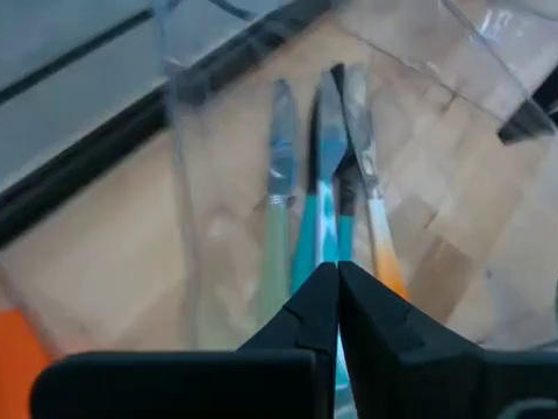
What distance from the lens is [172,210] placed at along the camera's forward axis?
24.0 cm

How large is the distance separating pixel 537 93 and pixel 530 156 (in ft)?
0.334

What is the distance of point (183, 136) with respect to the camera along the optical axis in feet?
0.886

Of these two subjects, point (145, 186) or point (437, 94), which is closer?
point (145, 186)

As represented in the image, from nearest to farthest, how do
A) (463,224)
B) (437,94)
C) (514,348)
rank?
(514,348) < (463,224) < (437,94)

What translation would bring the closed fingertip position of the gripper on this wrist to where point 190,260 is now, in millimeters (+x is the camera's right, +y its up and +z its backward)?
(-68, -9, -113)

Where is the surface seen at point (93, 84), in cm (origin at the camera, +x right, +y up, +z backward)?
(-13.2, 8.9, -27.7)

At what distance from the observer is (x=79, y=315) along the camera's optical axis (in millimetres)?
207

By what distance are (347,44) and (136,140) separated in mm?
189

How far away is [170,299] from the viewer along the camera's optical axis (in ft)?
0.688

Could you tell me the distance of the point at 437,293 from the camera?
0.676ft

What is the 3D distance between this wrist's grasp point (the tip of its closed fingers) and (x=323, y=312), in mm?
38

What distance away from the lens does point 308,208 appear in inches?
9.14

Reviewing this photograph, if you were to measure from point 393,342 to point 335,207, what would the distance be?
6.84 inches

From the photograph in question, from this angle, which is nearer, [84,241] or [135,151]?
[84,241]

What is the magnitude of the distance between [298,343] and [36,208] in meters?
0.237

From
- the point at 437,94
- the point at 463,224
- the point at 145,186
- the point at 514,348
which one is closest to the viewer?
the point at 514,348

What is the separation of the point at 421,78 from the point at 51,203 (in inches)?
11.05

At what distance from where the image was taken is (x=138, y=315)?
0.676 feet

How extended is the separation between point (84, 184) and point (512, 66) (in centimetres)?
34.0

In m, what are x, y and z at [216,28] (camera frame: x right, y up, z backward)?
(-0.049, 0.145, -0.306)

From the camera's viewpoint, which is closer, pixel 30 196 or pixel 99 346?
pixel 99 346

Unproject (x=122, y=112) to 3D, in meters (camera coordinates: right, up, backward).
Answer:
(-0.107, 0.067, -0.266)

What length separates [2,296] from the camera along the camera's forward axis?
21.3 cm

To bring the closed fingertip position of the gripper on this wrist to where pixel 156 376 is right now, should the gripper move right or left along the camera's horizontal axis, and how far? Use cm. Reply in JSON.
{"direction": "left", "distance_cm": 2.9}

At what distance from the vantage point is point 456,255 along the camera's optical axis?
0.713 feet

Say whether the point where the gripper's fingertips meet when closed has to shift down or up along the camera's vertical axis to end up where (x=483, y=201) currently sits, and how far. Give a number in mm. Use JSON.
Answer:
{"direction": "up", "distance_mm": 25}
